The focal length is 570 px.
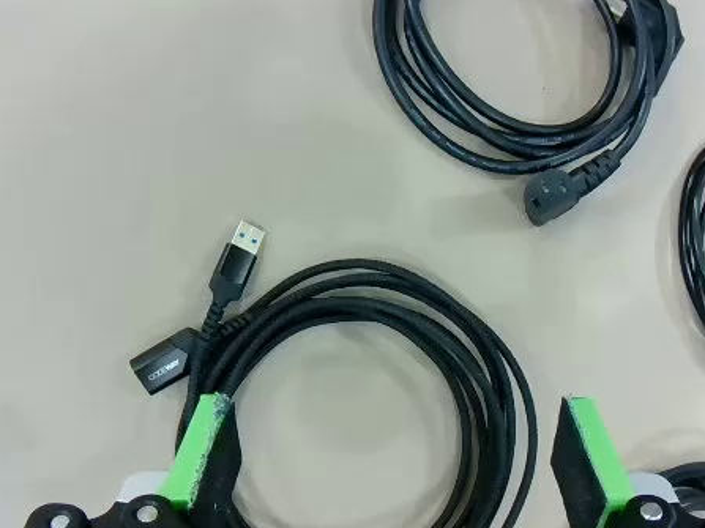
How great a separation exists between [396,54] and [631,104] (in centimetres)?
12.3

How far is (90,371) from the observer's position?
9.21 inches

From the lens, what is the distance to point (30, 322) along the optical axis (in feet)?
0.762

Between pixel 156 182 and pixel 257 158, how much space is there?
0.048m

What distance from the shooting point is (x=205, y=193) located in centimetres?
24.9

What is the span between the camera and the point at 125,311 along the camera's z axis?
0.239m

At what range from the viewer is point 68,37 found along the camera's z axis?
0.814 ft

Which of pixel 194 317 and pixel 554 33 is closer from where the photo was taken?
pixel 194 317

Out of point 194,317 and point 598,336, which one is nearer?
point 194,317

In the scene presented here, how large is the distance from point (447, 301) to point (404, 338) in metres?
0.026

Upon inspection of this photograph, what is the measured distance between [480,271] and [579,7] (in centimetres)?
17.0

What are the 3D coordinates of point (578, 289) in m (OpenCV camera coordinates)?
(0.112, 0.013, 0.267)

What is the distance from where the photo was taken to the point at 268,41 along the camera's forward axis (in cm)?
26.1

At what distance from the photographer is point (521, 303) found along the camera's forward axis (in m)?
0.262

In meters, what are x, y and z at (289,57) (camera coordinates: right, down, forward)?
(-0.031, -0.100, 0.261)

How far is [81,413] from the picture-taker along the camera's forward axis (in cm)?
23.1

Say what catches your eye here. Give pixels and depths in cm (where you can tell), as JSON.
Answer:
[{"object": "larger power cable coil", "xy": [399, 48]}, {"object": "tan table", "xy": [62, 78], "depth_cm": 24.6}, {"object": "USB cable coil", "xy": [491, 393]}]
